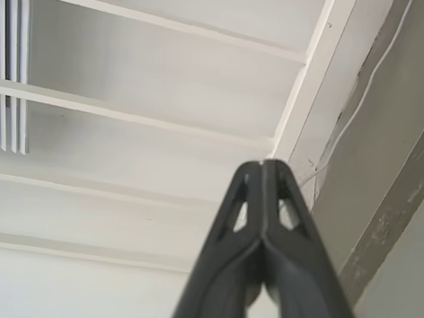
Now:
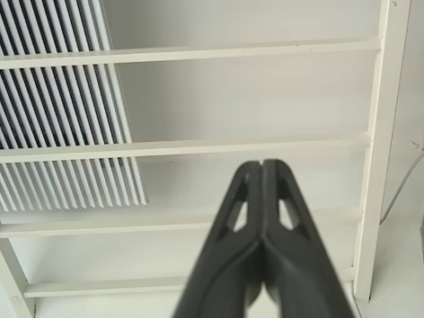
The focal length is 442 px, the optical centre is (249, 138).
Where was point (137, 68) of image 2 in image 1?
[56, 7]
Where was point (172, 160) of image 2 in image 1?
[64, 114]
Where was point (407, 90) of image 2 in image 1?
[316, 110]
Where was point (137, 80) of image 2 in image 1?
[51, 19]
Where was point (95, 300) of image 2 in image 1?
out of view
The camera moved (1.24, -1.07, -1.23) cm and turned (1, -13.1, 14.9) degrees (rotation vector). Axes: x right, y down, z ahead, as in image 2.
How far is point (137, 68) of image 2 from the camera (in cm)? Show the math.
Match in image 1: (56, 7)
Lens distortion: small
With the camera's turn undone = (56, 7) rotated by (-1, 13.1, -14.9) degrees = (143, 62)
Parallax in x = 143 - 137 = 6 px, too small to triangulate
Depth by eye ≈ 104.8 cm
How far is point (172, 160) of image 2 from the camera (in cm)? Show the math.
Match in image 1: (64, 114)
Lens distortion: small
With the camera's turn undone = (64, 114) rotated by (-1, 13.1, -14.9) degrees = (174, 156)
Parallax in y = 156 - 160 = -4 px, too small to triangulate
Depth by eye ≈ 116.5 cm
